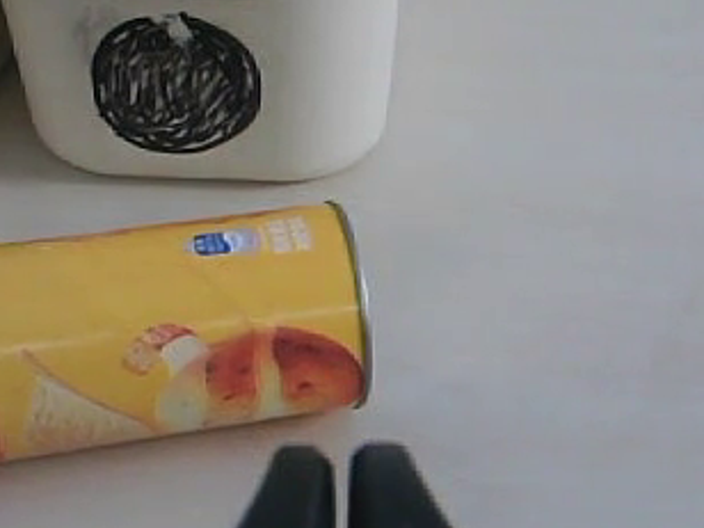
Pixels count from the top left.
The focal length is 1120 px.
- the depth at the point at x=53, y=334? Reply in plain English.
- It's 13 inches away.
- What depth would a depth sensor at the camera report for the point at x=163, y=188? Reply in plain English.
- Roughly 19 inches from the viewpoint.
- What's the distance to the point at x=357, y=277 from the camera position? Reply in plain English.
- It's roughly 13 inches from the lens.
